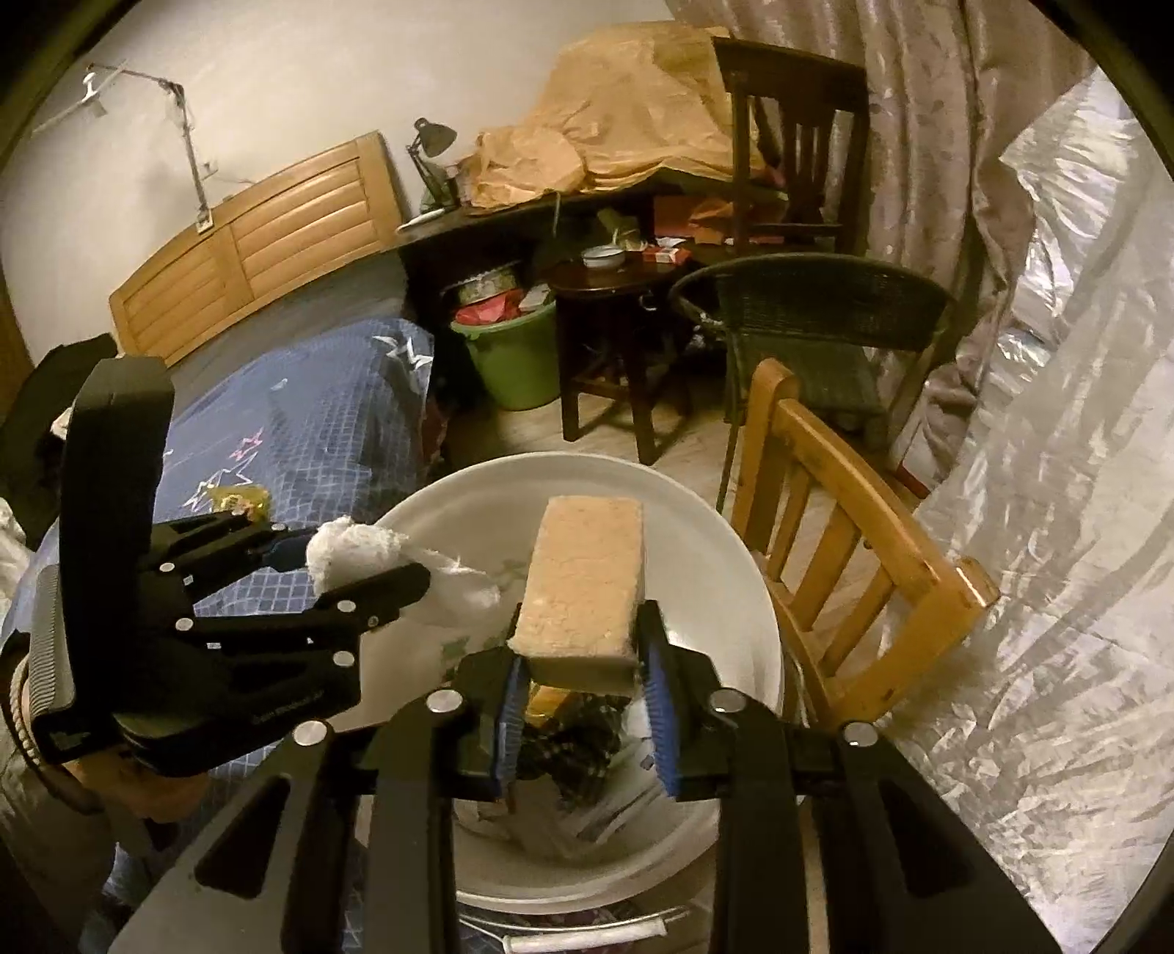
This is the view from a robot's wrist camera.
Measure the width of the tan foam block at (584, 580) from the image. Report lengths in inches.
~1.2 in
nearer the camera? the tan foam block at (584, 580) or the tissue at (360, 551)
the tan foam block
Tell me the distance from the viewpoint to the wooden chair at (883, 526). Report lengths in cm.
~23.8 cm
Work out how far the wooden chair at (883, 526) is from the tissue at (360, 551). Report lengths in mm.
~286 mm
